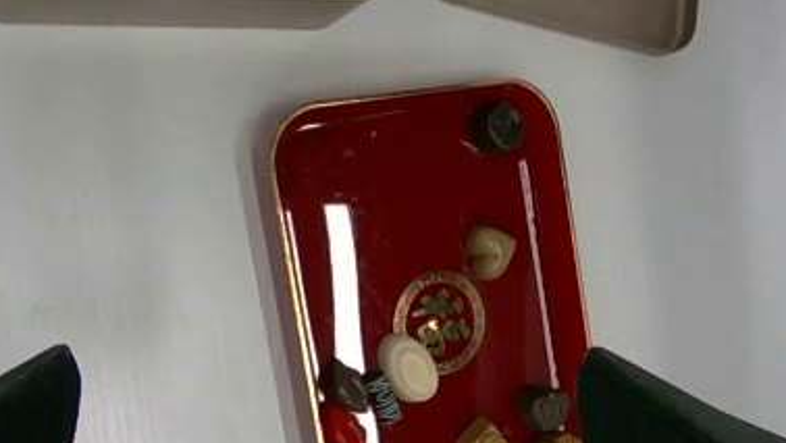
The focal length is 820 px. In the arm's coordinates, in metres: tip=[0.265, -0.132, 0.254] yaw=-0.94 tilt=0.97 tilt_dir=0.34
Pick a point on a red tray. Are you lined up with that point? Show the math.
Red tray: pixel (381, 181)
Spot straight below the gripper: (121, 326)
Gap right in the picture: about 0.129 m
Gap up in the picture: about 0.073 m
Picture right, in the arm's axes = (cos(yaw), sin(yaw)) = (cos(-0.94), sin(-0.94)) = (0.590, -0.808)
Picture up, in the arm's axes = (-sin(yaw), cos(yaw)) = (0.808, 0.590)
Move = gap right * picture right + gap up * picture up = 0.129 * (0.590, -0.808) + 0.073 * (0.808, 0.590) = (0.135, -0.061) m
New position = tip + move = (0.265, -0.132) + (0.135, -0.061) = (0.400, -0.193) m
Length of the move = sqrt(0.135^2 + (-0.061)^2) = 0.148 m
Lined up (within 0.02 m)? 0.148 >= 0.02, so no
